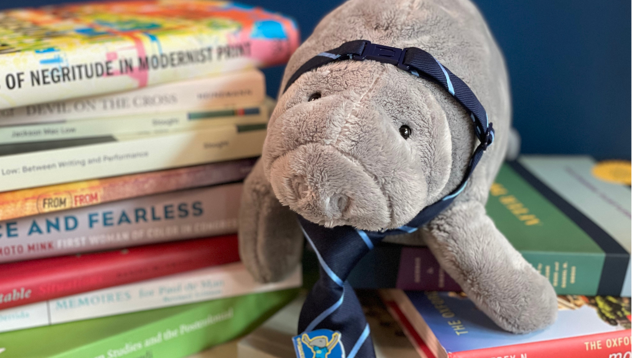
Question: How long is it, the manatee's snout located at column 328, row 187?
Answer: It measures roughly 2.7 inches.

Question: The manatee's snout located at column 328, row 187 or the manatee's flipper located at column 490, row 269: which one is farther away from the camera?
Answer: The manatee's flipper.

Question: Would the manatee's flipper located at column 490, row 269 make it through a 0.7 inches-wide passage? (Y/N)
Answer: N

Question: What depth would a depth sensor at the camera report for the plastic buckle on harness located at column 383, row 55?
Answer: Somewhere near 18.4 inches.

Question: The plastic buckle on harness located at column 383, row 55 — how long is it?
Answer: It comes to about 1.3 inches.

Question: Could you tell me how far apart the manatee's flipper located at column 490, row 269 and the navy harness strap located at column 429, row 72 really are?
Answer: Around 5.0 inches.

